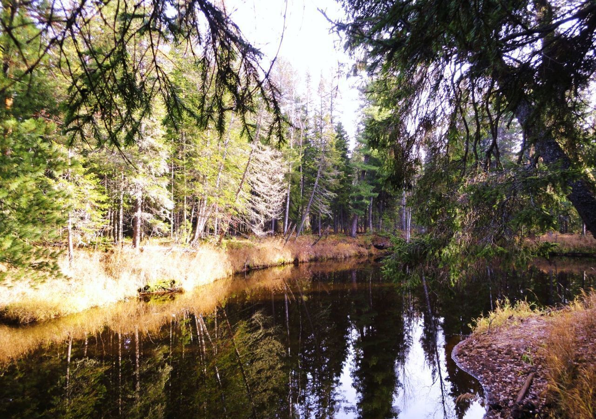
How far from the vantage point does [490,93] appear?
305cm

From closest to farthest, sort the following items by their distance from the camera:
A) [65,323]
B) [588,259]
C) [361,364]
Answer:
[361,364]
[65,323]
[588,259]

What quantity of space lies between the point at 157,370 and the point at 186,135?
1154 centimetres

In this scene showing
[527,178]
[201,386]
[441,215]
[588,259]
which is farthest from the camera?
[588,259]

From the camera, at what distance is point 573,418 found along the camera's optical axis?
3609 millimetres

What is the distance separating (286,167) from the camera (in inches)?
880

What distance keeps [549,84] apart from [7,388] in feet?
30.6

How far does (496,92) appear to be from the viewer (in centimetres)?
325

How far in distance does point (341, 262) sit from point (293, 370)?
16.3m

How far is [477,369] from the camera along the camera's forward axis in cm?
595

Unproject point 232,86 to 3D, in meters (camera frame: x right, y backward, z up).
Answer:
(-0.54, -2.32, 1.01)

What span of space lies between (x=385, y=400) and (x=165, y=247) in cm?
1170

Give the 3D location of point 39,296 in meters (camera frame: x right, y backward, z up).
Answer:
(-7.31, -8.02, -2.47)

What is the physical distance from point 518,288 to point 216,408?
14.1 meters

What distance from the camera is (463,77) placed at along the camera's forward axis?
3.36 m

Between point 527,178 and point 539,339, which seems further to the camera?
point 539,339

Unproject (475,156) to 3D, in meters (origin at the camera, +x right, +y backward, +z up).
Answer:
(2.32, -3.71, 0.69)

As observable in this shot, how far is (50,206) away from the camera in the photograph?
18.0 feet

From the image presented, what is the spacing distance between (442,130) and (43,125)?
7193mm

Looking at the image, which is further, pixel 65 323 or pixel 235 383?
pixel 65 323

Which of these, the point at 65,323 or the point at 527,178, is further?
the point at 65,323

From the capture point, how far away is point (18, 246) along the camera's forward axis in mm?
4980

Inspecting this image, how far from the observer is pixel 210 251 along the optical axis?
1526 cm
